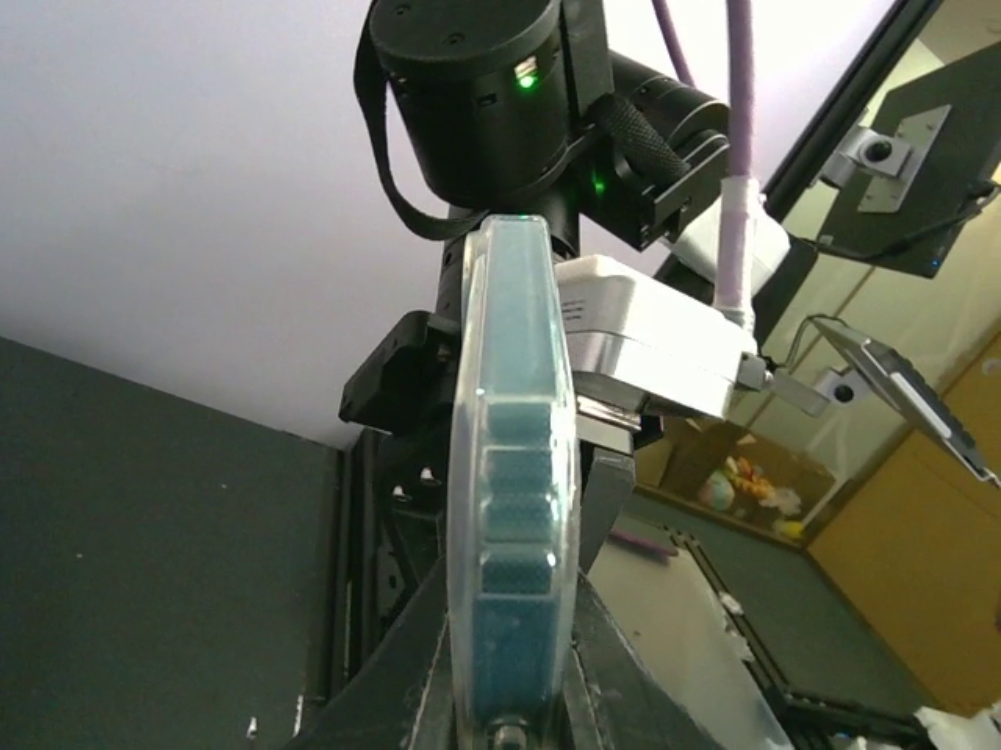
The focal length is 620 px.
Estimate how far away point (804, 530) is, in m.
3.661
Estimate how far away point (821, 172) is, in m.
0.685
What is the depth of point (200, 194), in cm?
60.9
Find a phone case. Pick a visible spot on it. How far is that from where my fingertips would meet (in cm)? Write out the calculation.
Where the fingertips would meet: pixel (506, 591), depth ≈ 9.6 cm
Phone case: pixel (509, 517), depth ≈ 5.7 cm
Forward = object depth − fingertip depth = 5.7 − 9.6 = -3.9 cm
Right of the fingertips ≈ 0.0 cm
Down from the fingertips ≈ -2.0 cm
Straight-line distance = √(forward² + right² + down²) = √((-3.9)² + 0.0² + (-2.0)²) = 4.4 cm
